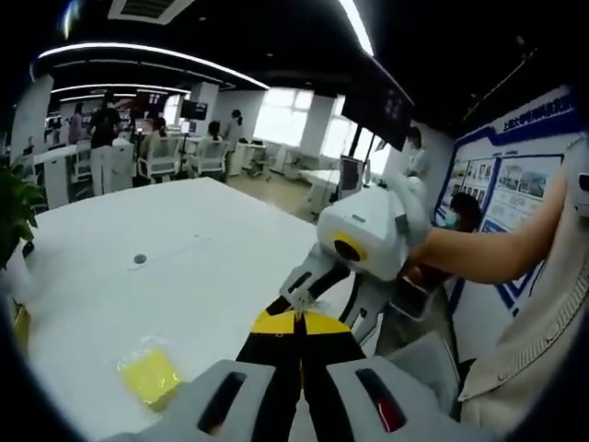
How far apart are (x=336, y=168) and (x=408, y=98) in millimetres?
3997

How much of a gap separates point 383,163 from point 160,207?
4675mm

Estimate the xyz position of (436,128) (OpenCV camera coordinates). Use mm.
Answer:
(3266, -2174, 3337)

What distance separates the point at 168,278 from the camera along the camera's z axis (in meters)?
0.385

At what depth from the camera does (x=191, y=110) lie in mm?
2794

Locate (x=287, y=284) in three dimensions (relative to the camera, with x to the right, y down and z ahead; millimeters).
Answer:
(-10, 62, 182)

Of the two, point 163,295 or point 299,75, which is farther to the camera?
point 299,75

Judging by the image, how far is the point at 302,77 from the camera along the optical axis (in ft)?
11.827

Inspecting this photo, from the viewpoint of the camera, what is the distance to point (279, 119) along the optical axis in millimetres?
5135

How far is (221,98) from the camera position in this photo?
18.428ft

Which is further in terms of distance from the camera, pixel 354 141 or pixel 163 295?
pixel 354 141

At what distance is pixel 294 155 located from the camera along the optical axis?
5.104m

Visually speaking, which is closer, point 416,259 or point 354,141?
point 416,259

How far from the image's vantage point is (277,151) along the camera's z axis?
4959 mm

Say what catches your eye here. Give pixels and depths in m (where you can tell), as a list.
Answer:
- round cable port [140,259]
- white table [202,249]: 0.535 m

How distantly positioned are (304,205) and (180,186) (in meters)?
2.829

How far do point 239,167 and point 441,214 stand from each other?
4.610 metres

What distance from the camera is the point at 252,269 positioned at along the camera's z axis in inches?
20.73
